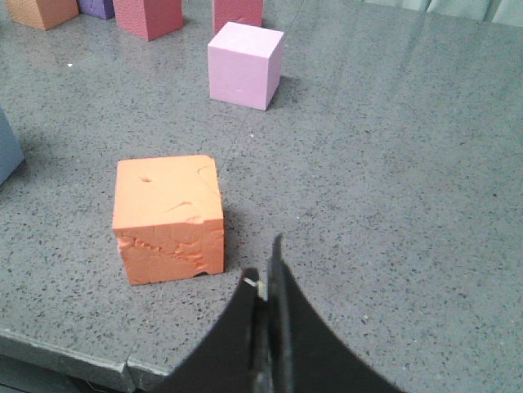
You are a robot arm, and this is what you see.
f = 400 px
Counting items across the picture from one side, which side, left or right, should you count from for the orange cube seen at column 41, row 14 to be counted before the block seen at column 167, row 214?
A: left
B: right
A
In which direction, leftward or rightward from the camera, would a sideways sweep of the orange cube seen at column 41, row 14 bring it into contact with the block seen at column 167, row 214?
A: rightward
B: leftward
A
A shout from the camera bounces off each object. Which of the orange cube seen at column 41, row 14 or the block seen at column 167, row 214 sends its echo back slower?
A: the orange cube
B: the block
A
